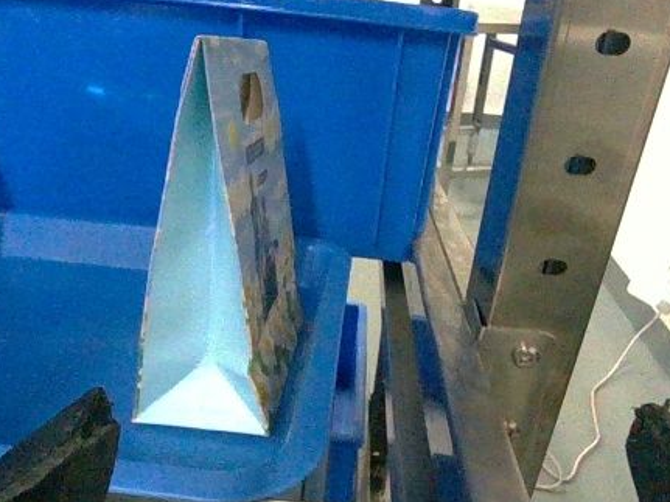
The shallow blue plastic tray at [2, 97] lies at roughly 0.41 m from the camera.
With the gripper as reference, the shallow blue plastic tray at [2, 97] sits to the left.
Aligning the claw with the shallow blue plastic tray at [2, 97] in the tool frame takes 0.23 m left and 0.04 m down.
